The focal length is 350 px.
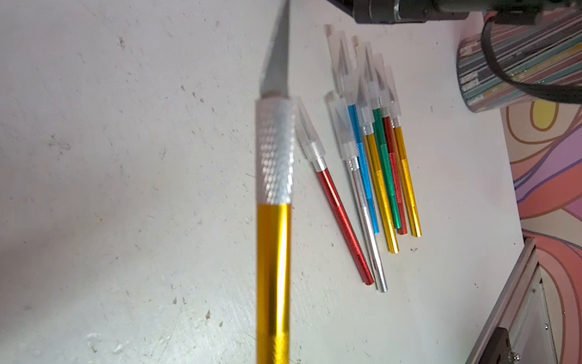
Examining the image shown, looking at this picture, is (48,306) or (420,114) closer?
(48,306)

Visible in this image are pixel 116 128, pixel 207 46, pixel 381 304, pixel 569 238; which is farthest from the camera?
pixel 569 238

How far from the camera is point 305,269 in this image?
225mm

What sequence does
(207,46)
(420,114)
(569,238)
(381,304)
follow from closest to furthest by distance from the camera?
1. (207,46)
2. (381,304)
3. (420,114)
4. (569,238)

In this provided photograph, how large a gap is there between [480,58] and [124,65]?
0.383 metres

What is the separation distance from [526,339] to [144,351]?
1.809ft

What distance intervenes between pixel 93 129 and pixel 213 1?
0.095 meters

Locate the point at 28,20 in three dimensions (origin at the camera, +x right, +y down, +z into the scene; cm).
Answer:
(-10.0, -5.8, 13.0)

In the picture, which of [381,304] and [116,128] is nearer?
[116,128]

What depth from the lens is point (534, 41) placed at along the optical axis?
37.1 cm

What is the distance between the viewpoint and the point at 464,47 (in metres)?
0.421

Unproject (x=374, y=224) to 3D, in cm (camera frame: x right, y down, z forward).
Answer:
(6.3, 3.1, 27.4)

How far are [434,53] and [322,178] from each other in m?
0.227

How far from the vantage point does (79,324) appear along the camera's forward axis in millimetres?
133

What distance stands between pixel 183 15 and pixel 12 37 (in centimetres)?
7.7

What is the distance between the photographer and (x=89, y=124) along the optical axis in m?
0.142

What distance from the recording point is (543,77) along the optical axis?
37.7 centimetres

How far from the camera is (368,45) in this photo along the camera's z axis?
0.278 metres

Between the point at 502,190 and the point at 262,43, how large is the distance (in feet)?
1.406

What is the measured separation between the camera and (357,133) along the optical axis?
26.2 cm

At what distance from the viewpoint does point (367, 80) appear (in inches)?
11.04

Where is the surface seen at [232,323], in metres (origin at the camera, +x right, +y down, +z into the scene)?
(-0.032, 0.071, 0.183)

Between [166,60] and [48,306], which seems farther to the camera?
[166,60]
